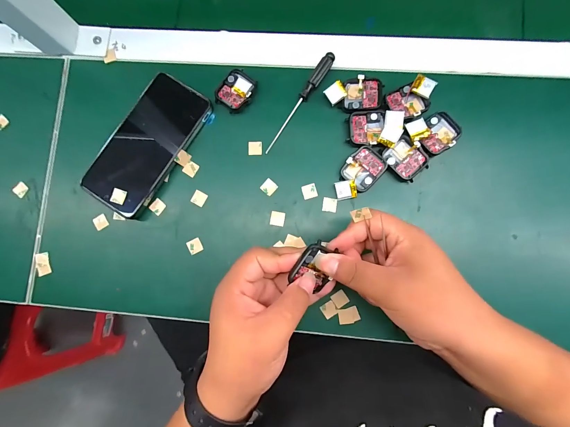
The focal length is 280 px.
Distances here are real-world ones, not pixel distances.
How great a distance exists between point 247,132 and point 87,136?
7.98 inches

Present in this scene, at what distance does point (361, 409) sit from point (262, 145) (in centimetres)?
26.9

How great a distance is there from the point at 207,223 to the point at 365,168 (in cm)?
18.6

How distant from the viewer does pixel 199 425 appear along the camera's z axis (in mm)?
218

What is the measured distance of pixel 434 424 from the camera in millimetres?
194

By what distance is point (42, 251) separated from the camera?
0.33 metres

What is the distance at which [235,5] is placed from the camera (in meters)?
0.54

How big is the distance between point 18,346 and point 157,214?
649 mm

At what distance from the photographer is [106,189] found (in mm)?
310

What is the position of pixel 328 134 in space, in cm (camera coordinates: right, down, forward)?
(4.9, -8.9, 31.3)

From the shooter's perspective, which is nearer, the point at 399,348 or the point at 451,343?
the point at 451,343

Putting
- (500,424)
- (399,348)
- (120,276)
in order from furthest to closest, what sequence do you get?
(120,276) > (399,348) > (500,424)

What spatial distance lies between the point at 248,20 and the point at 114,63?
12.68 inches

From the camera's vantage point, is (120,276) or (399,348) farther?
(120,276)

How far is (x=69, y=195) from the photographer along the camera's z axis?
326 mm

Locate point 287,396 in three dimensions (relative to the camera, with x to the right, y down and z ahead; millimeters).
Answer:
(3, 170, 258)

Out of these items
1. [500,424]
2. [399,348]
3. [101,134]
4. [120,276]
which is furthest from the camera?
[101,134]

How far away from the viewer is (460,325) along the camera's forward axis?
0.20 metres

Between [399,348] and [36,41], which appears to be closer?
[399,348]

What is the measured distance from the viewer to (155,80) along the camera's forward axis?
1.059ft

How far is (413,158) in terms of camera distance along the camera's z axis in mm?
299

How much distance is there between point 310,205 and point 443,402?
20.3 cm

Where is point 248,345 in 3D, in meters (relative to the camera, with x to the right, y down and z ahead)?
(-0.027, 0.098, 0.206)
